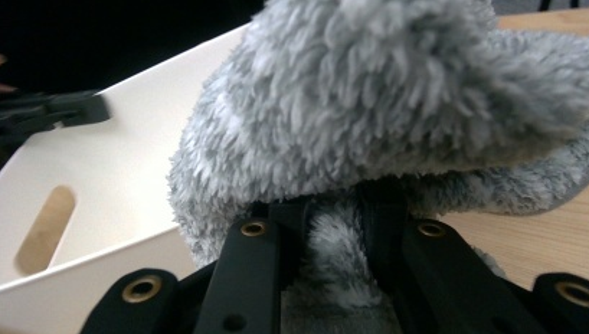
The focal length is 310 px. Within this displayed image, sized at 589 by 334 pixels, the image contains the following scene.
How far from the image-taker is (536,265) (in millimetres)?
202

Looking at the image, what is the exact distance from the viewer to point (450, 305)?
0.171ft

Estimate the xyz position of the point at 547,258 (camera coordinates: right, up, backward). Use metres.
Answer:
(0.165, -0.060, -0.203)

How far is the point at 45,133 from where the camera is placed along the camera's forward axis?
0.882 feet

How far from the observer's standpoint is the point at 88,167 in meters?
0.304

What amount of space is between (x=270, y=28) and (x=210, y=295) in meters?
0.053

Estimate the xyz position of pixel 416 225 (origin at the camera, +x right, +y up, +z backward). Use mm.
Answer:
(29, -14, -75)

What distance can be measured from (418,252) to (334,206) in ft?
0.078

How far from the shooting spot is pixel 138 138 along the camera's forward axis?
304 millimetres

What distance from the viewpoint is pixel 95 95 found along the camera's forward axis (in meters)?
0.266

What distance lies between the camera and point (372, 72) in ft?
0.184

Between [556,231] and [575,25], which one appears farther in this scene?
[575,25]

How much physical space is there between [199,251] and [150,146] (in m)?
0.249

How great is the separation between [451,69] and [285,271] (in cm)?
5.7

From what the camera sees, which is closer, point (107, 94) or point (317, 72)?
point (317, 72)

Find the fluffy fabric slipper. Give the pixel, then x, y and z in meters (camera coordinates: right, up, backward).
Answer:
(392,102), at (0.018, 0.012, -0.058)

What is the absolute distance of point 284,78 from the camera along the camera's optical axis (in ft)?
0.203

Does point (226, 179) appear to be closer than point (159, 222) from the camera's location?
Yes
